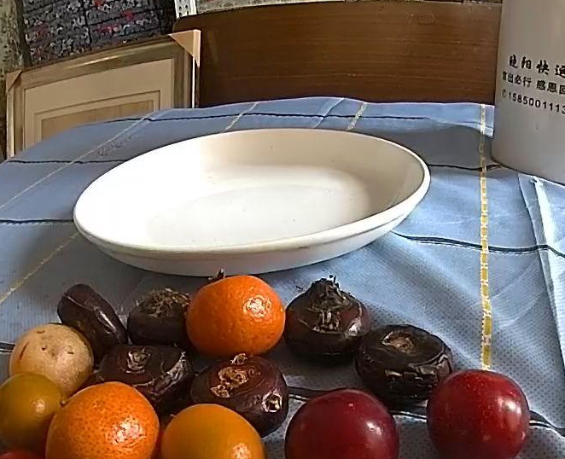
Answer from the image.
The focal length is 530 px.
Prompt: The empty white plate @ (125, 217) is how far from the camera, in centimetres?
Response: roughly 39.5 centimetres

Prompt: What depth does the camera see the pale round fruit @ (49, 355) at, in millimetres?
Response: roughly 220 millimetres

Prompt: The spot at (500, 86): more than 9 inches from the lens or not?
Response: yes

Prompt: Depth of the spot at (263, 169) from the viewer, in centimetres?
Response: roughly 47.2 centimetres

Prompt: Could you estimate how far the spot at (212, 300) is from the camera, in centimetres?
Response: roughly 22.6 centimetres

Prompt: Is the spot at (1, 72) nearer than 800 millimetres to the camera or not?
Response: no

